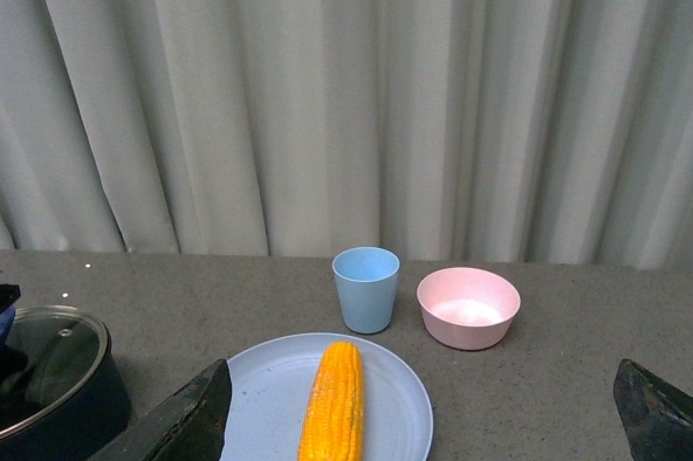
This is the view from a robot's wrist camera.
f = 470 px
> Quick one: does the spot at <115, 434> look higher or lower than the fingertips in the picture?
The spot at <115, 434> is lower in the picture.
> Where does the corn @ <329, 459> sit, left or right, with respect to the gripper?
I'd say left.
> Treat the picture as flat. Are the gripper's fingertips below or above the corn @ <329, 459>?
In the picture, the gripper's fingertips are above the corn @ <329, 459>.
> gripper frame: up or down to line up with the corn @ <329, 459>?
Go down.
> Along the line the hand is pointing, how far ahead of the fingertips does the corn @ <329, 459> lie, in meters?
About 0.156 meters, forward only.
